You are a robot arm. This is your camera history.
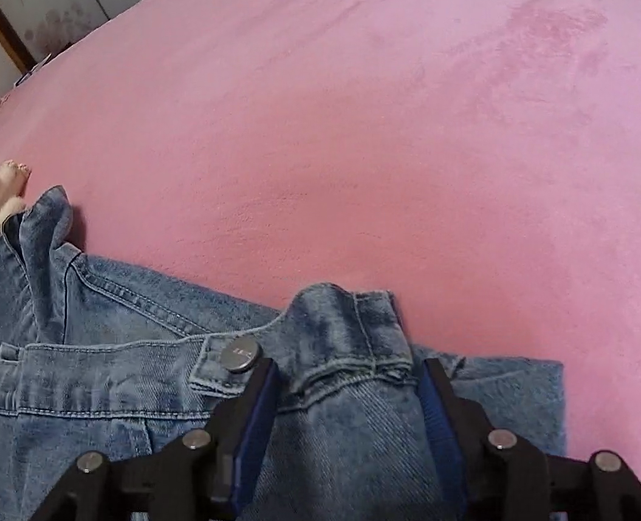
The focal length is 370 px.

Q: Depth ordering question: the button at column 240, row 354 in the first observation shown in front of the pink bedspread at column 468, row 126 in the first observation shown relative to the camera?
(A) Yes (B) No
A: (A) Yes
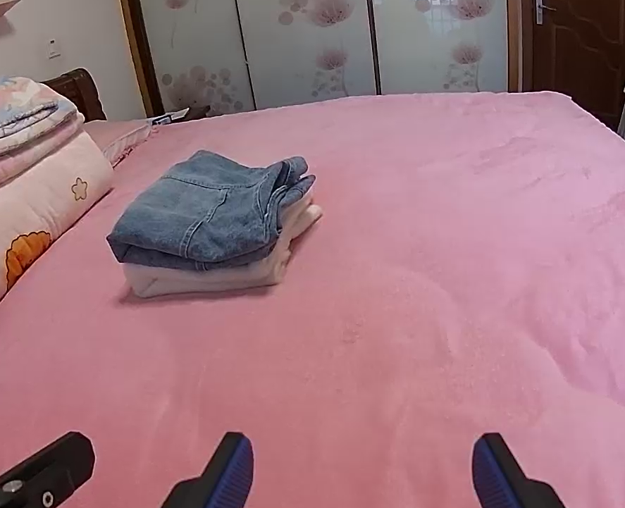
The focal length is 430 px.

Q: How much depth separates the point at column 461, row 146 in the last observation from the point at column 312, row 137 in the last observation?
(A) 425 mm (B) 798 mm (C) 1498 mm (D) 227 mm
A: (D) 227 mm
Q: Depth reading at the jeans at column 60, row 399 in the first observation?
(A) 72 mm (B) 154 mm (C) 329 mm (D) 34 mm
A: (B) 154 mm
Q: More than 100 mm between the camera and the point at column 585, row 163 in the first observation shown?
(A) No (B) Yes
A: (B) Yes
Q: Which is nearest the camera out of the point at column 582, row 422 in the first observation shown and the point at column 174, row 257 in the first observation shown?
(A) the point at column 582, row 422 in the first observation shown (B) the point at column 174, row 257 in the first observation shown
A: (A) the point at column 582, row 422 in the first observation shown
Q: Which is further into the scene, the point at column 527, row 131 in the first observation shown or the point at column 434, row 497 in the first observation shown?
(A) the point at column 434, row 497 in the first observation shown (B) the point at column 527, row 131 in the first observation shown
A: (B) the point at column 527, row 131 in the first observation shown
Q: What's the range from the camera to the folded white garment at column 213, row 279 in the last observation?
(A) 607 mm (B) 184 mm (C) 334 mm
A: (A) 607 mm
